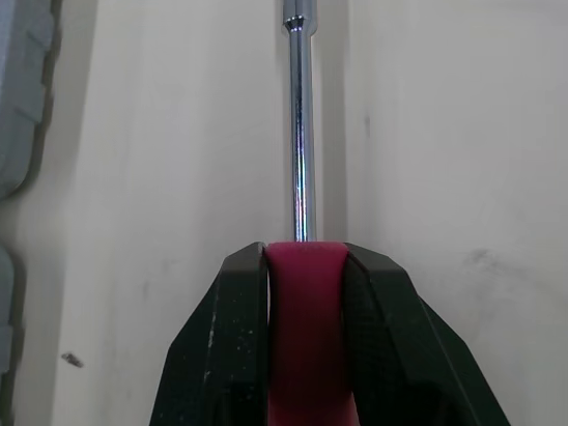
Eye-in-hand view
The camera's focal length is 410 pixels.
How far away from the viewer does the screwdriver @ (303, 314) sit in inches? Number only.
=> 3.3
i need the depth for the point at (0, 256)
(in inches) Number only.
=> 4.5
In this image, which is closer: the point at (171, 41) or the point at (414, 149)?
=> point at (414, 149)
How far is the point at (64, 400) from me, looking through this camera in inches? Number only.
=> 4.5
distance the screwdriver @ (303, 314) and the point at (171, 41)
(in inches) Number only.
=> 4.0
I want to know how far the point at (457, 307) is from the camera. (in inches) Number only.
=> 4.1
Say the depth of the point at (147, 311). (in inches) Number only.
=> 4.6
